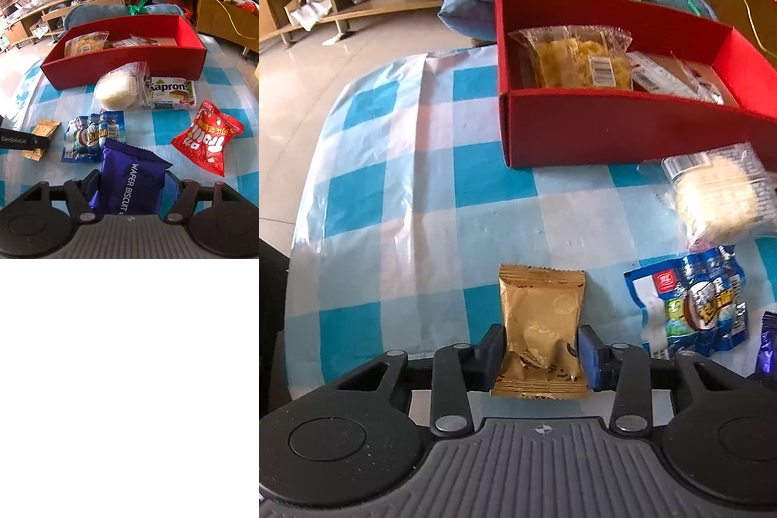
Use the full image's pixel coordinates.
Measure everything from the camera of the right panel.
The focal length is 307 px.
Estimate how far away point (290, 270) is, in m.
0.185
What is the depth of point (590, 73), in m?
0.191
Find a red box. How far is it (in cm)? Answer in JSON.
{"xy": [609, 138], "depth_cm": 19.1}
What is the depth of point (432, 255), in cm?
18.8
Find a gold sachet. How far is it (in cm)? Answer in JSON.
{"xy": [540, 330], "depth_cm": 15.0}
